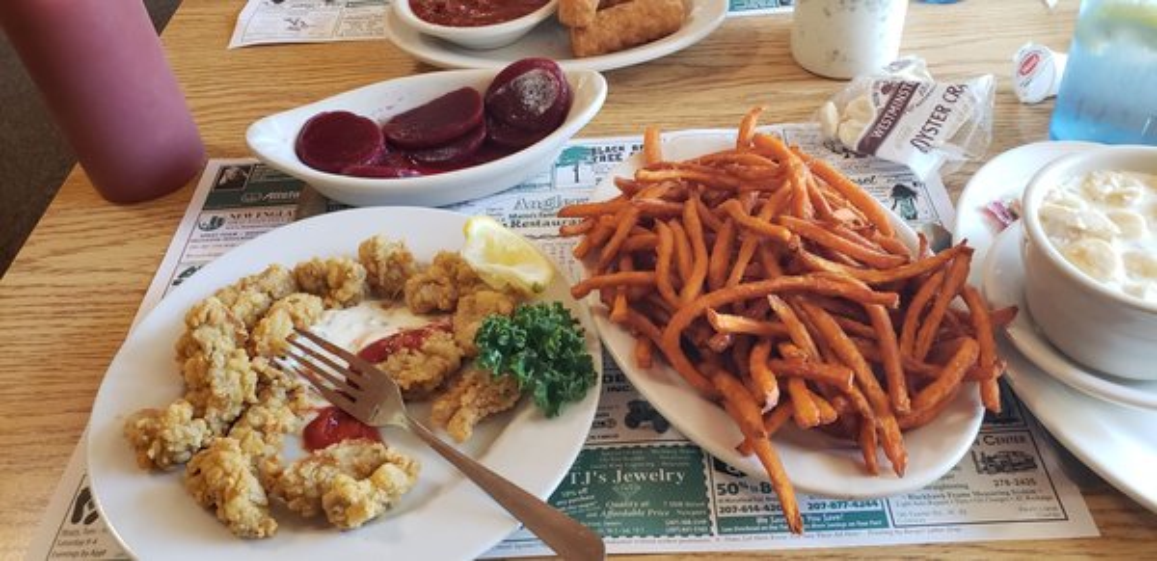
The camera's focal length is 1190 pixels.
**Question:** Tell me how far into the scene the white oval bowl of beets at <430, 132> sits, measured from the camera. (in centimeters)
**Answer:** Around 64.1 centimeters.

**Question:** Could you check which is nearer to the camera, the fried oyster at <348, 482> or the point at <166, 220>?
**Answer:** The fried oyster at <348, 482>.

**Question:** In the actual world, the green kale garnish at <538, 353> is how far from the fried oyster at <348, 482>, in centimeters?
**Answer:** Around 9.2 centimeters.

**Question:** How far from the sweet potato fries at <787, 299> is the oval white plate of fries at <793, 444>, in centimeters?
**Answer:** Around 5.8 centimeters.

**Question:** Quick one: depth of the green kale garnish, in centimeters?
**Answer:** Around 48.3 centimeters.

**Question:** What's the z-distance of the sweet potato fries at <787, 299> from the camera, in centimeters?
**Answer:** Around 47.5 centimeters.

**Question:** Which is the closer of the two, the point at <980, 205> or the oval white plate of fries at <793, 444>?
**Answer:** The oval white plate of fries at <793, 444>.

